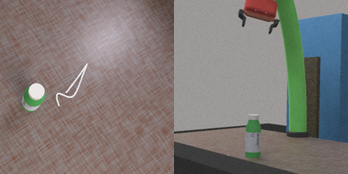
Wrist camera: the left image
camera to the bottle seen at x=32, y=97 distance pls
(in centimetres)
37.2 centimetres
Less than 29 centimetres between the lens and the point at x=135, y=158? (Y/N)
N
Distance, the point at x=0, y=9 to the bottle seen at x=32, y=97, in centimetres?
29.0 centimetres
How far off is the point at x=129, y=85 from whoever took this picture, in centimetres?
59.8 centimetres
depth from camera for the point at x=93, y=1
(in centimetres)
63.0 centimetres
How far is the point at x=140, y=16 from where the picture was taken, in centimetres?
67.5 centimetres
